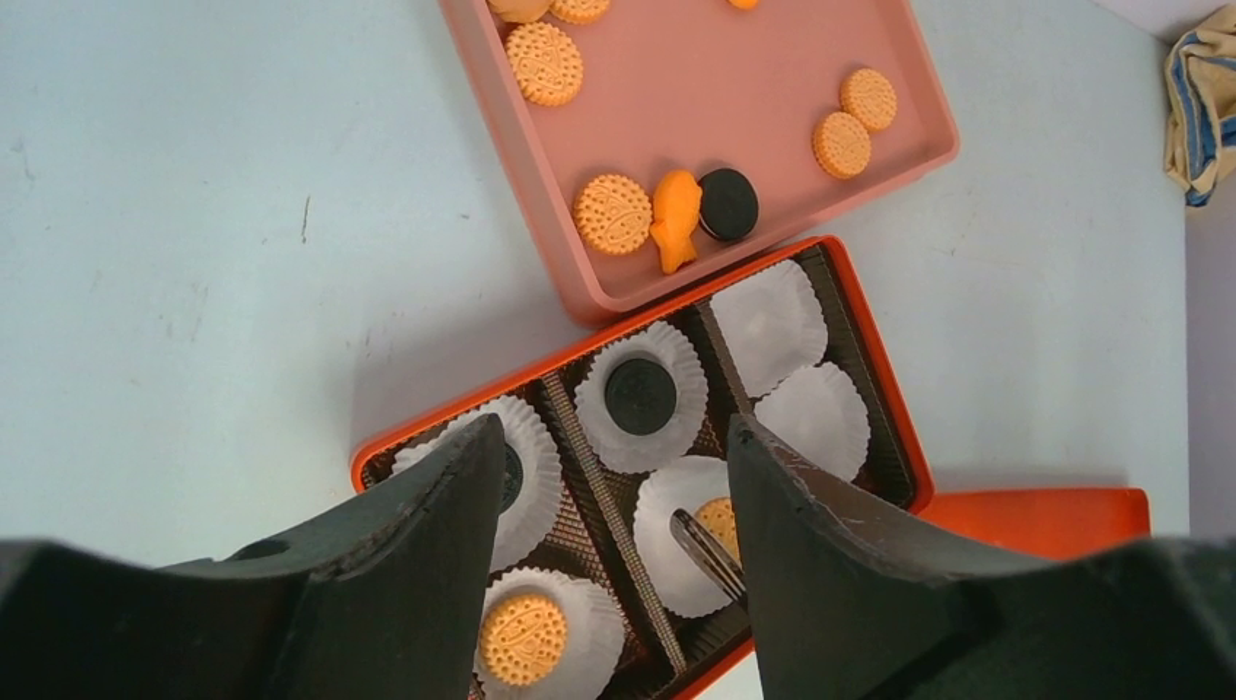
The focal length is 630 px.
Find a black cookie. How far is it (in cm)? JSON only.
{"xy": [642, 393], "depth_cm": 38.6}
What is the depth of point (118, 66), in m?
0.299
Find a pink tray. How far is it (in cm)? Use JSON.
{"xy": [710, 91], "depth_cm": 42.0}
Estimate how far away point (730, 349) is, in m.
0.425
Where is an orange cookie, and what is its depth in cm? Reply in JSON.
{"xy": [838, 139], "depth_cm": 44.6}
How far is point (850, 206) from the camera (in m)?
0.438
